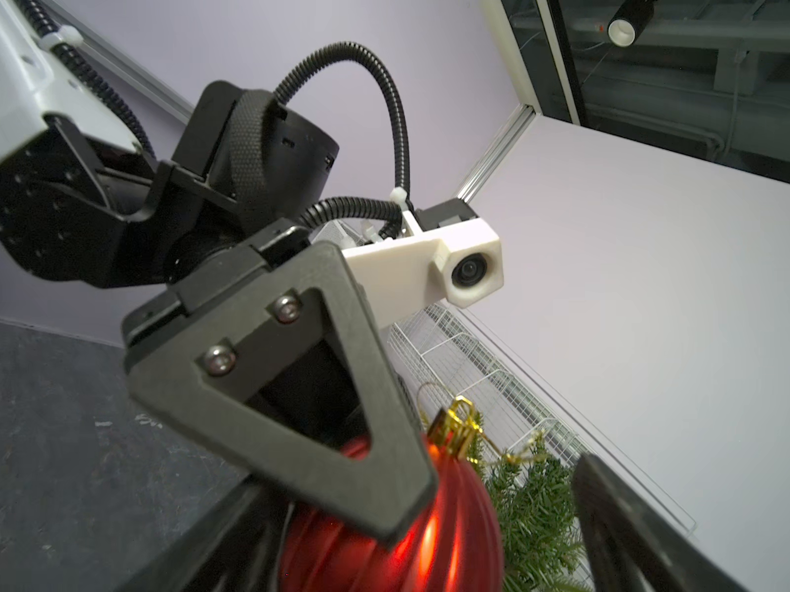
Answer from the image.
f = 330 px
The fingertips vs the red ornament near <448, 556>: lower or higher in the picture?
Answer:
higher
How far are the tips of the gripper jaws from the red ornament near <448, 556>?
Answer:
3 centimeters
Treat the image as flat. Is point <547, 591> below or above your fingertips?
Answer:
below
